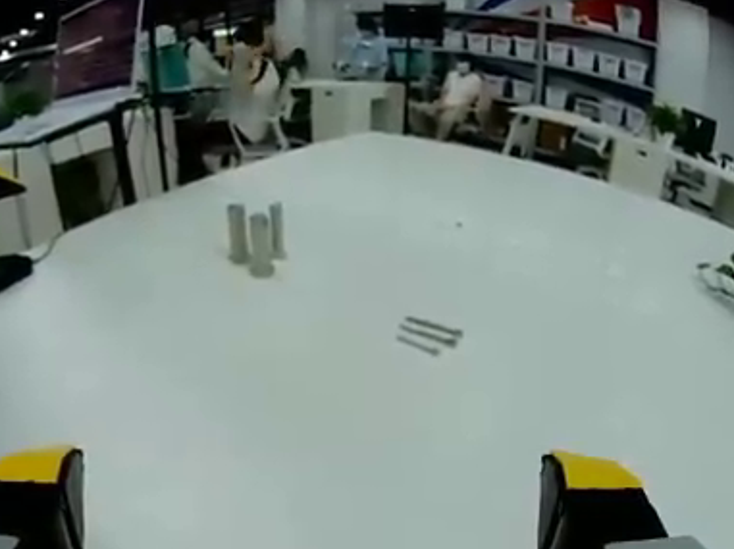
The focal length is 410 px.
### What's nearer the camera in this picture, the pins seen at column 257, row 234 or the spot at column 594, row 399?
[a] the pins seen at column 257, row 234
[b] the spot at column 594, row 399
[b]

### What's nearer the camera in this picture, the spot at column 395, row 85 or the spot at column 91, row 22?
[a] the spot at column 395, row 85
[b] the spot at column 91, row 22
[b]

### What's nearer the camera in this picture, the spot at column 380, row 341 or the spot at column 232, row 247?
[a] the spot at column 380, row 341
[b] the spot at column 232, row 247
[a]

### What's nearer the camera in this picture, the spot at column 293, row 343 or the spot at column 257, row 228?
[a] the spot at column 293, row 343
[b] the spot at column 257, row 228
[a]

